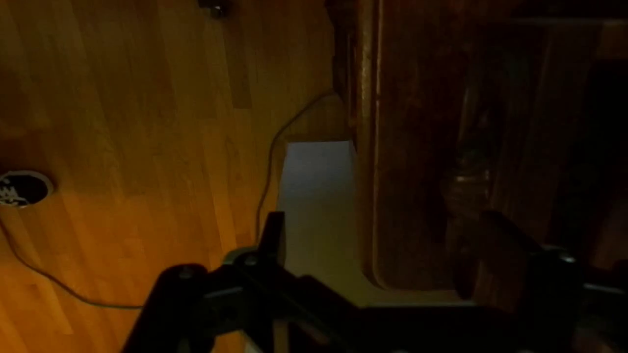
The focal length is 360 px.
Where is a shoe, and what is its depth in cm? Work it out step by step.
Pixel: (27, 187)
Opposite edges: (26, 170), (26, 205)
Span in pixels = 205 - 170 = 35 px
Physical span ≈ 12.0 cm
Distance = focal length · physical span / span in pixels = 360 · 12.0 / 35 = 123.4 cm
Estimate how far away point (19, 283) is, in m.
1.387
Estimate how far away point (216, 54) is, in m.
1.020
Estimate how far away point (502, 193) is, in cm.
19.0
